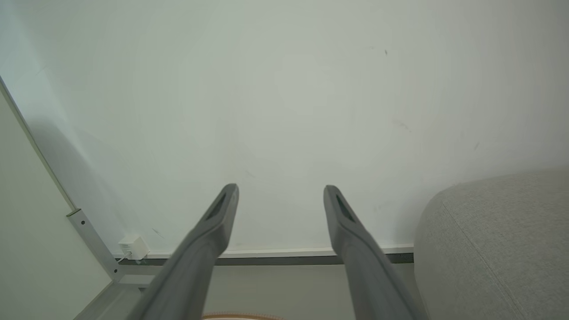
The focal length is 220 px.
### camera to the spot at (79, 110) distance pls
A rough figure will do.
roughly 697 mm

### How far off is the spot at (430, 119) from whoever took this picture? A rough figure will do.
roughly 487 mm

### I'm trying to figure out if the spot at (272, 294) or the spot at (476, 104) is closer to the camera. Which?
the spot at (476, 104)

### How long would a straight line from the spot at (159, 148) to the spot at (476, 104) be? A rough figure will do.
roughly 849 mm

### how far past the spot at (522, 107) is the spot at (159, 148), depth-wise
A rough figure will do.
roughly 256 mm

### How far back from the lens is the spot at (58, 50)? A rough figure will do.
roughly 617 mm

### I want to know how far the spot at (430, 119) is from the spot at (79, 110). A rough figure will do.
roughly 1038 mm

